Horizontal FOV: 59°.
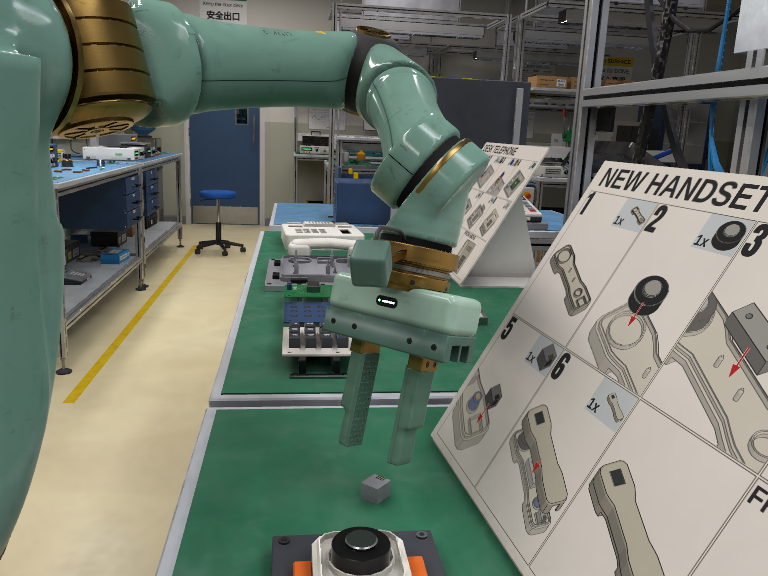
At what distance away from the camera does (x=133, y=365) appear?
129.96 inches

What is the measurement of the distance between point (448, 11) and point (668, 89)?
443.8cm

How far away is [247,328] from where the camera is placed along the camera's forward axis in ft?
3.186

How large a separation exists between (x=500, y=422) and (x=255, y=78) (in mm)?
380

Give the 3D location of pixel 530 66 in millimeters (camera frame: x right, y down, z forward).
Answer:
(1724, -2606, 7996)

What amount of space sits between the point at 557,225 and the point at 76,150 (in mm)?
4670

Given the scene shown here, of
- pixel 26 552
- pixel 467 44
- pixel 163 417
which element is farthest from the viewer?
pixel 467 44

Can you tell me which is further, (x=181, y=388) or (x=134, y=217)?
(x=134, y=217)

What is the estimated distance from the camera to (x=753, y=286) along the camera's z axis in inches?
15.69

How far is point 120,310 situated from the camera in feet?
13.903

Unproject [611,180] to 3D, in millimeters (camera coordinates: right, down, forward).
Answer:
(198, -94, 591)

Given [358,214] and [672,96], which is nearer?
[672,96]

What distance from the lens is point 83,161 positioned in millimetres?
4471

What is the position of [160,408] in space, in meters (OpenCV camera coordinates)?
(-0.928, 0.500, 2.821)

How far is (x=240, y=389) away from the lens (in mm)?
747

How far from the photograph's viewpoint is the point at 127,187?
13.834 feet

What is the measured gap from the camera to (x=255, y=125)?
7.754 metres

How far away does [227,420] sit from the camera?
0.668 m

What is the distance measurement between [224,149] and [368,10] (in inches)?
124.79

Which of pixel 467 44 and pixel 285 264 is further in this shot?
pixel 467 44

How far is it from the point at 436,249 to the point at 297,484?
22.4cm

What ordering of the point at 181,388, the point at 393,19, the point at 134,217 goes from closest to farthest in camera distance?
the point at 181,388 → the point at 134,217 → the point at 393,19

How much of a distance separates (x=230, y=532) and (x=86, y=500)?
189.3 centimetres
